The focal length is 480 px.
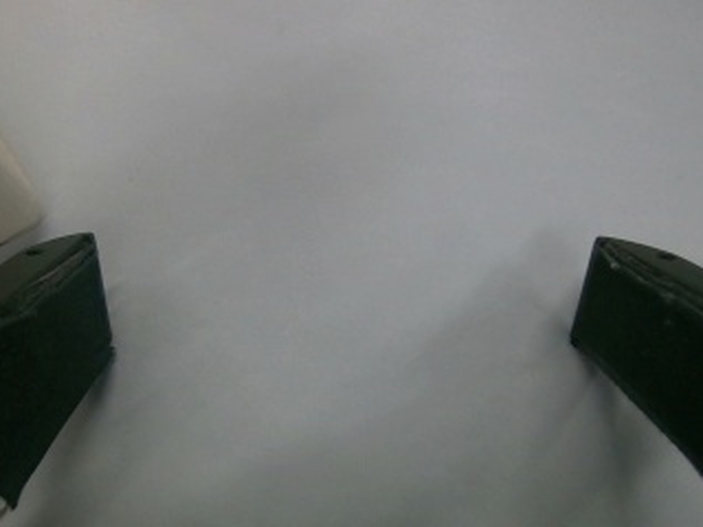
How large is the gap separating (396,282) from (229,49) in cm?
7.8

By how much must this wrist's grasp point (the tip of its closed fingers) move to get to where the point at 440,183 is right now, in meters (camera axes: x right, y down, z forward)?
(0.021, -0.026, 0.003)

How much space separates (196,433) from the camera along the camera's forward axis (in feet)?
0.279

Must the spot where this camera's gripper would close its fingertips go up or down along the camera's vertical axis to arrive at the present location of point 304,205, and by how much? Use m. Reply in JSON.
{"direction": "up", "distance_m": 0.020}

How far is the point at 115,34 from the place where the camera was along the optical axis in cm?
12.3

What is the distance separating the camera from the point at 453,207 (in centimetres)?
11.3

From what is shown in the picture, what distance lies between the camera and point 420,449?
90 millimetres

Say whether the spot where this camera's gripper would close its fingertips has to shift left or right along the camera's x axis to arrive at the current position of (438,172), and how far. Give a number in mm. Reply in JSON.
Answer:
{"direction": "right", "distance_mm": 21}

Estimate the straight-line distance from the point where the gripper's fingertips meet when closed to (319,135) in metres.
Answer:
0.039

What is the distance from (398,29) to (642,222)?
0.081 meters

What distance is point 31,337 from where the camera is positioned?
0.059m

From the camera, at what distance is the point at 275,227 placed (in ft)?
0.345

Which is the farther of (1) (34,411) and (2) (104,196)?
(2) (104,196)

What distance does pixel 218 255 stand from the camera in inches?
3.96

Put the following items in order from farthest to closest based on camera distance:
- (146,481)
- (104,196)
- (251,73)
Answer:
1. (251,73)
2. (104,196)
3. (146,481)

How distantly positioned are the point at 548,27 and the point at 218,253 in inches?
4.62

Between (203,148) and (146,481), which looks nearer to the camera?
(146,481)

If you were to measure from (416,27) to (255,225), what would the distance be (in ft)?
0.256

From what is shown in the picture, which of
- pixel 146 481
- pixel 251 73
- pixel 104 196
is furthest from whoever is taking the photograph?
pixel 251 73

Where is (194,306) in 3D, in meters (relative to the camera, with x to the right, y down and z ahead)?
(-0.032, 0.009, 0.095)

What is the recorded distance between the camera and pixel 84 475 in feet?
0.261

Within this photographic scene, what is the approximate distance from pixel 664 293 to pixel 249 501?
0.240ft

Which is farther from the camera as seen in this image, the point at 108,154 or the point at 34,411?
the point at 108,154

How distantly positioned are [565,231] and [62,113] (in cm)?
12.4

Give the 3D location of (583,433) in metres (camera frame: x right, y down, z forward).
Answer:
(0.044, 0.033, 0.095)

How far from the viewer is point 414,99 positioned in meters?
0.126

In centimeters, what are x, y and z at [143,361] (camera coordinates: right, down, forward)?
(-4.0, 1.9, 8.9)
